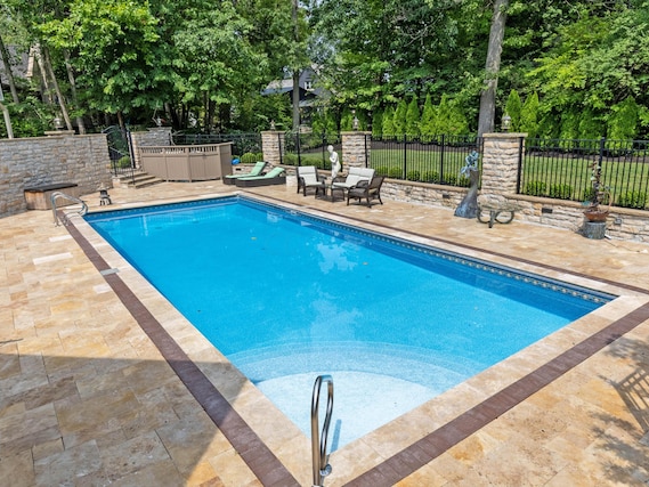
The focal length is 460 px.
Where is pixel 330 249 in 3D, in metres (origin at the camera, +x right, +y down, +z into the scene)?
(0.13, 0.13, 10.34)

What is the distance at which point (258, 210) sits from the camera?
14.7 metres

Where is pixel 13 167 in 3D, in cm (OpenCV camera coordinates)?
(-911, -224, 1372)

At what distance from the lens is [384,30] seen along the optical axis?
24432 mm

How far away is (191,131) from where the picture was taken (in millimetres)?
26577

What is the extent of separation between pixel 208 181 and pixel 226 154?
4.90ft

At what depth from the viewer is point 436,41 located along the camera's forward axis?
904 inches

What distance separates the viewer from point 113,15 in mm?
18264

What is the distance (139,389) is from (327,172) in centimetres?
1300

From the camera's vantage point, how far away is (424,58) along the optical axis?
24525mm

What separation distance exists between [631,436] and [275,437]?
2.80 metres

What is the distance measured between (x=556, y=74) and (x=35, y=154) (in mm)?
19122

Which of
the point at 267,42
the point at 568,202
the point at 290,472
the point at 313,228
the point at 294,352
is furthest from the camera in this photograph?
the point at 267,42

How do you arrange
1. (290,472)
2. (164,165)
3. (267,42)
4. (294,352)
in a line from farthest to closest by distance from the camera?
1. (267,42)
2. (164,165)
3. (294,352)
4. (290,472)

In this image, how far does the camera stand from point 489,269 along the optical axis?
8.02 m

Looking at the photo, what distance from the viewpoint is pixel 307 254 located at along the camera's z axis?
32.9 ft

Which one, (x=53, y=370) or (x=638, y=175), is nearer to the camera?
(x=53, y=370)

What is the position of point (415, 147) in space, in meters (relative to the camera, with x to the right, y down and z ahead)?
(3.84, -4.02, 19.16)

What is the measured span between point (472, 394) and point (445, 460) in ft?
3.19

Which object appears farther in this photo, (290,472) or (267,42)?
(267,42)

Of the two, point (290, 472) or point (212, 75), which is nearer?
point (290, 472)

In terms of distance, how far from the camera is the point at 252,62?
75.4ft

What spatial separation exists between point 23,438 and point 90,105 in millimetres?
20846
